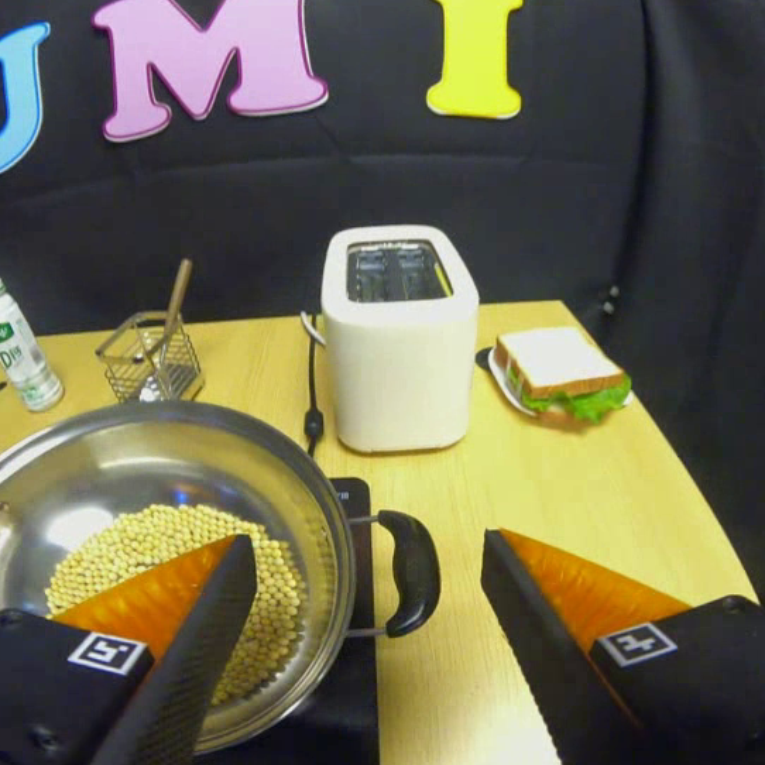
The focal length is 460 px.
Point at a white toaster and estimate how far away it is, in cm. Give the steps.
Location: (408, 330)
Endpoints: (327, 342), (477, 332)
Size in pixels = sqrt((477 - 327)**2 + (342 - 332)**2) = 150 px
Actual size ~ 11.0 cm
Depth = focal length * actual size / size in pixels = 460 * 11.0 / 150 = 33.7 cm
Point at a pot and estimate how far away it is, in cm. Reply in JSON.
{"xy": [126, 458], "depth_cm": 26.3}
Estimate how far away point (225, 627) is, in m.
0.097
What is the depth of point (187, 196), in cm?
65.2
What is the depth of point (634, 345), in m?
0.817
